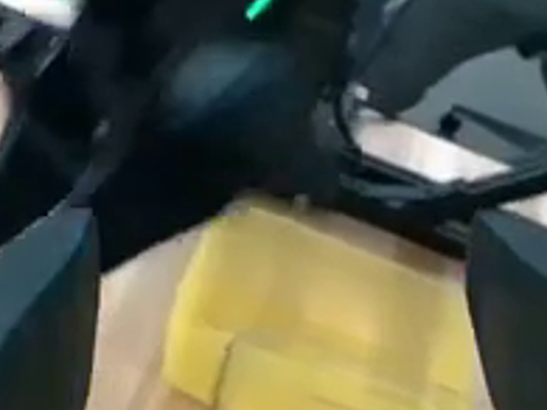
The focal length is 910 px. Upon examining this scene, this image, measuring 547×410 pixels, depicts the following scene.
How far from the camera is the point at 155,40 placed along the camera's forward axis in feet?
0.999

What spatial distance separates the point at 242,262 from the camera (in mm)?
628

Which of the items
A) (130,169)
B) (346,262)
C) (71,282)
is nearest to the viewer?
(71,282)

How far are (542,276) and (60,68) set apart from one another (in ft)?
0.911

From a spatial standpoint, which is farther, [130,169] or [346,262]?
[346,262]

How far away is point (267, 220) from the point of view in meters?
0.629

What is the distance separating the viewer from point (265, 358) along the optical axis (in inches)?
20.70

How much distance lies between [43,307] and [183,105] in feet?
0.647

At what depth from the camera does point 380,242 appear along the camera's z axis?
76.2cm

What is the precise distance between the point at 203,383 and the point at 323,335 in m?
0.127

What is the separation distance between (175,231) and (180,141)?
43mm

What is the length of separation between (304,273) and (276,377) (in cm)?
12.9

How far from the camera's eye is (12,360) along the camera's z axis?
7.3cm

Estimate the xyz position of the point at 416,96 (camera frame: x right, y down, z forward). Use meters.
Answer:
(0.365, -0.283, 2.367)

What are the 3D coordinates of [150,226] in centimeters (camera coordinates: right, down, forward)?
(-4.2, 0.7, 30.6)

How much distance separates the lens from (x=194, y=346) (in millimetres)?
552

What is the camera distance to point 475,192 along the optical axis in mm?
749

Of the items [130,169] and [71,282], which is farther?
[130,169]

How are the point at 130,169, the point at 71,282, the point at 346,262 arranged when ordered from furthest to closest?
the point at 346,262
the point at 130,169
the point at 71,282

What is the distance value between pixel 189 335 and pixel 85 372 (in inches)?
17.80

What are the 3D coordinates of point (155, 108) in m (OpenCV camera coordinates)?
(-0.037, -0.030, 0.279)

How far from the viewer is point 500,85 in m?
2.517
